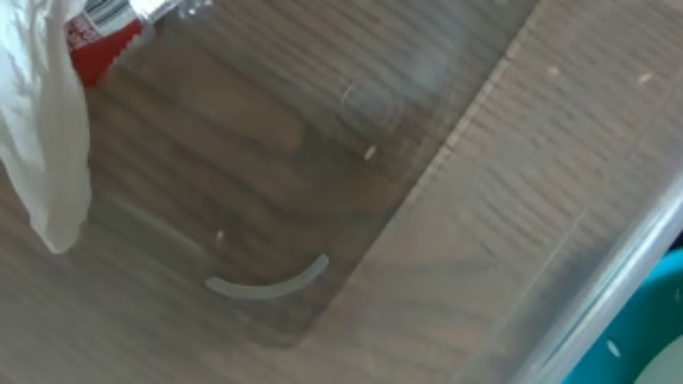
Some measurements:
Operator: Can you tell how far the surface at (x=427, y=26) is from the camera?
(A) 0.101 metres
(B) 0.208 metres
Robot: (B)
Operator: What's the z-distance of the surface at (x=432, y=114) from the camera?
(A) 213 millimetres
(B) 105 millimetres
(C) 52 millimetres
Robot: (A)
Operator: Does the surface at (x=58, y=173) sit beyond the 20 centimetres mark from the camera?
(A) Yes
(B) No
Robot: (B)
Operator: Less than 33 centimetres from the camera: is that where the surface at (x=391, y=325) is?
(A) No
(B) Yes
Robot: (B)
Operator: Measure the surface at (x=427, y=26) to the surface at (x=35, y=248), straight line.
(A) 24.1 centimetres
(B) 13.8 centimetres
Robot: (B)
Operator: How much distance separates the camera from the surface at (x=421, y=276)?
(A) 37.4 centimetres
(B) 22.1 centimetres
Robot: (B)
